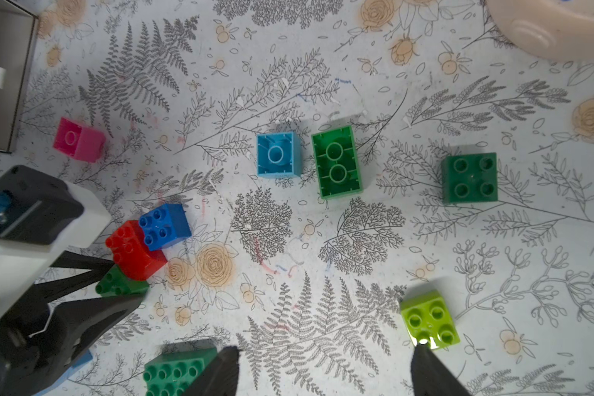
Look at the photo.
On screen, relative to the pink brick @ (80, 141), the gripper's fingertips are lower.
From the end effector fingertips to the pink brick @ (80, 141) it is 30.5 cm.
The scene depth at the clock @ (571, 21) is 15.4 cm.
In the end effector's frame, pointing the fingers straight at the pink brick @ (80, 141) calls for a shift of 23.8 cm left and 3.4 cm up.
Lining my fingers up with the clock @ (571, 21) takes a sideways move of 14.5 cm right.
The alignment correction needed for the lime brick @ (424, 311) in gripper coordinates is 7.1 cm right and 5.4 cm down.
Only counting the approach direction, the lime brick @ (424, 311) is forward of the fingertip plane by 7.5 cm.
